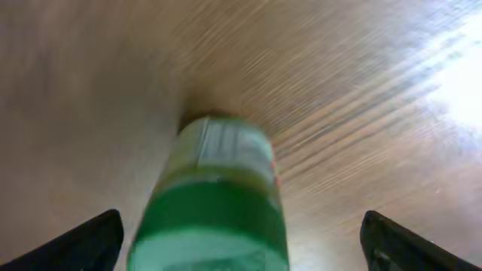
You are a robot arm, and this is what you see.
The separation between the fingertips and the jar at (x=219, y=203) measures 0.4 in.
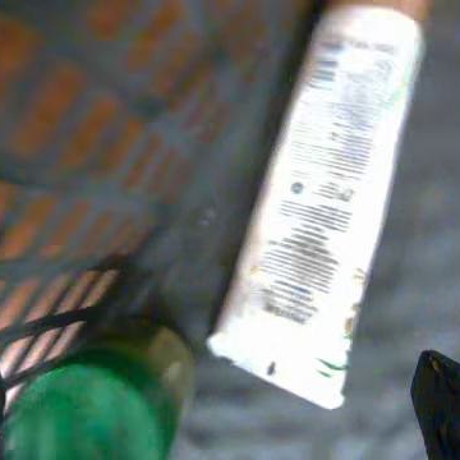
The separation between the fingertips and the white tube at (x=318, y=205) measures 5.0 in.
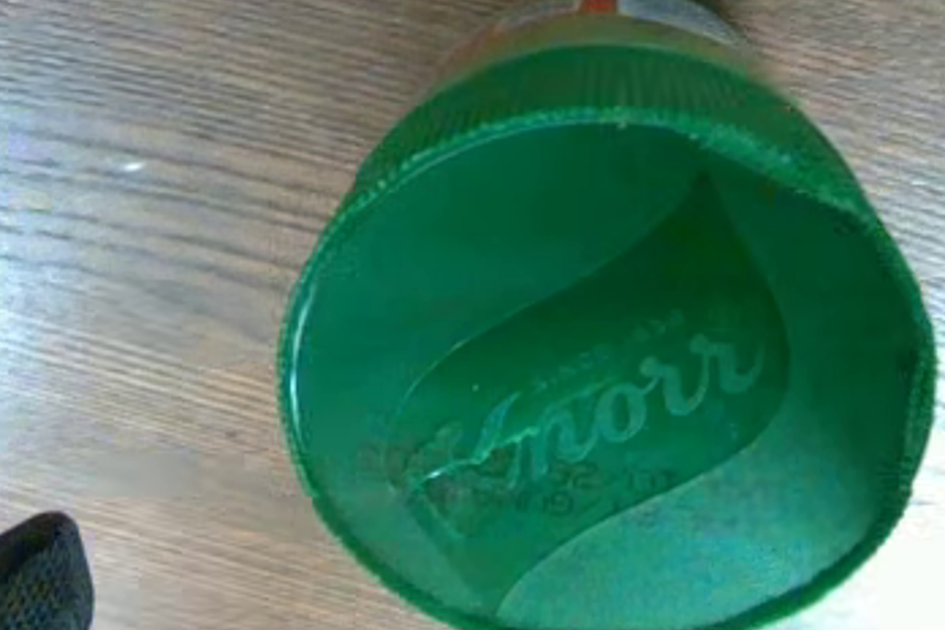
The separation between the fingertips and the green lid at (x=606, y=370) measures 1.0 in.
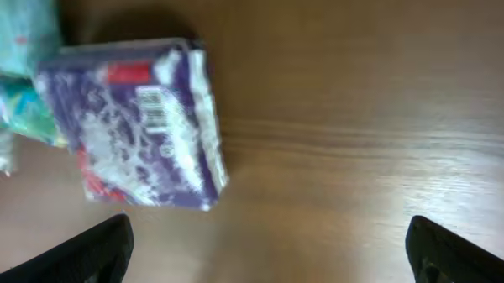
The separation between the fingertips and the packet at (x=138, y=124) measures 5.7 in.
